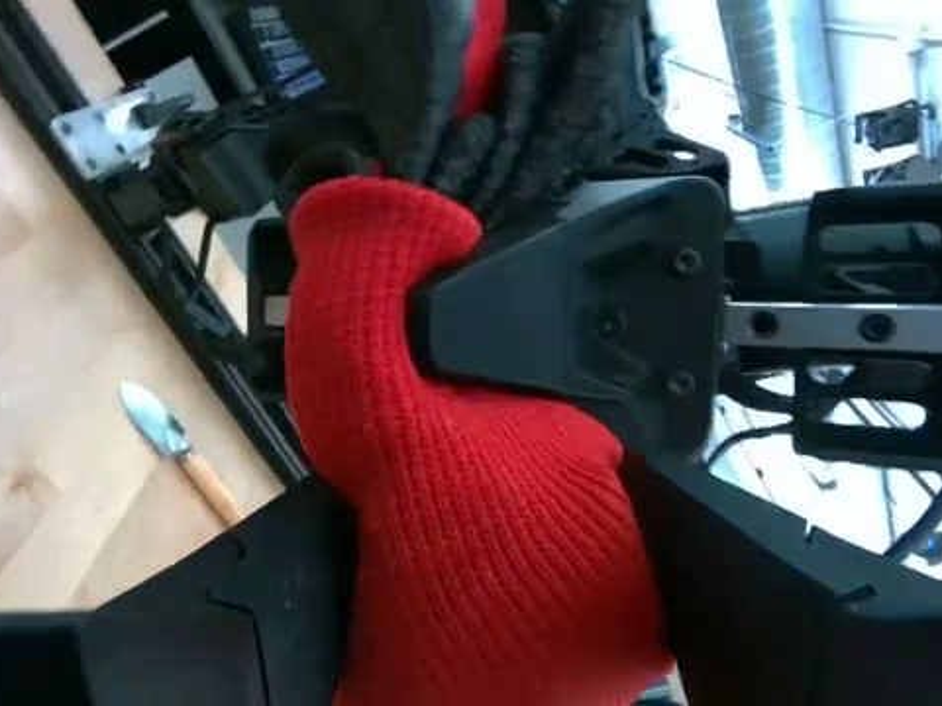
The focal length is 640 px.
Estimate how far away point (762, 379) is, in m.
0.148
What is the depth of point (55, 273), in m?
0.492
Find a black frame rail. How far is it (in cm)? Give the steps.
Pixel: (14, 51)
Opposite edges: (111, 245), (164, 207)
Apparent span = √((164 − 111)² + (245 − 207)²) = 65 px
True span ≈ 5.7 cm
Depth = focal length × true span / apparent span = 640 × 5.7 / 65 = 56.1 cm
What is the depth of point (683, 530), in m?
0.084
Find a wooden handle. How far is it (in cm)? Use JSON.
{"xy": [193, 461], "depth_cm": 55.3}
